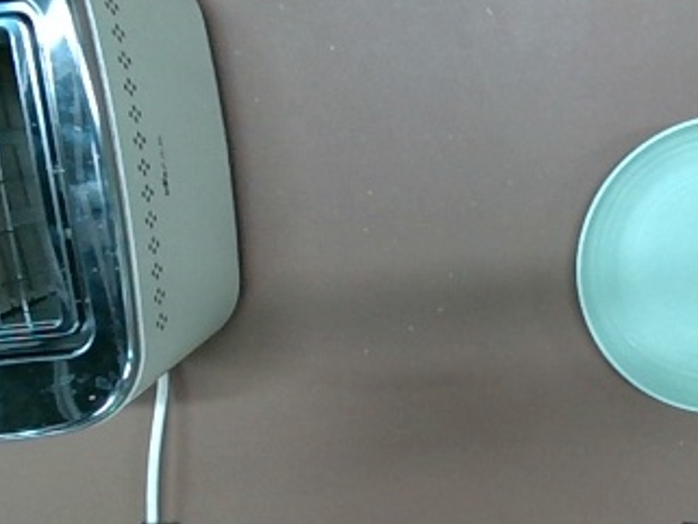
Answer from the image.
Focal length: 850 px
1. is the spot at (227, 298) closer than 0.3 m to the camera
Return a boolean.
False
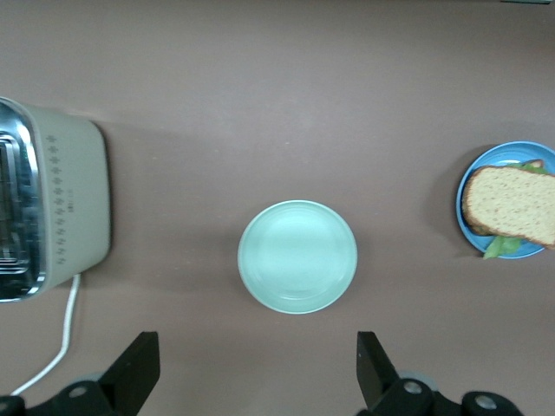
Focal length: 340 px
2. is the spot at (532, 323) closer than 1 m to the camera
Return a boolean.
True
